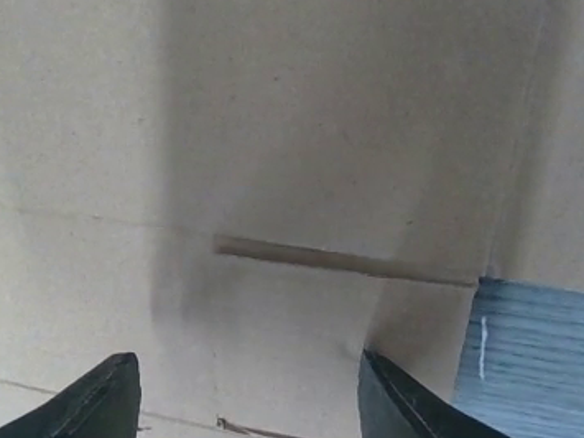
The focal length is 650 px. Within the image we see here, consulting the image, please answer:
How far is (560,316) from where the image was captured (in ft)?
0.433

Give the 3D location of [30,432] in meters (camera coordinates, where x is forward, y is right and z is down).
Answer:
(0.093, -0.040, 0.032)

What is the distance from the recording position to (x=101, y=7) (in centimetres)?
12.6

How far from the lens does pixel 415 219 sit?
130 mm

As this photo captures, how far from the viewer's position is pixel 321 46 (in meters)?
0.120

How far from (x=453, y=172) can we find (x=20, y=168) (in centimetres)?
9.6

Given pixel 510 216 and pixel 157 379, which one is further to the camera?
pixel 157 379

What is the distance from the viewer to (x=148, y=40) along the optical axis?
0.127 meters

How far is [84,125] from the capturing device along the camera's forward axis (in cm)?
13.9

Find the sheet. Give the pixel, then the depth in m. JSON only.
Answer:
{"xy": [64, 97], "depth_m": 0.137}

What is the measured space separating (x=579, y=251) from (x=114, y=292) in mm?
105

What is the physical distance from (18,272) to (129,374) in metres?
0.049

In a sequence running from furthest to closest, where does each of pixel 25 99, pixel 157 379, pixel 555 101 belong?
pixel 157 379, pixel 25 99, pixel 555 101

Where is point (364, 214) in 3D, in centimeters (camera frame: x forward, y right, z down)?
(13.2, 1.4, -0.1)

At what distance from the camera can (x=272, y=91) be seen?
0.125 metres

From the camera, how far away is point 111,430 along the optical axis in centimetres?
11.7

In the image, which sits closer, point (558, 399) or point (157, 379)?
point (558, 399)
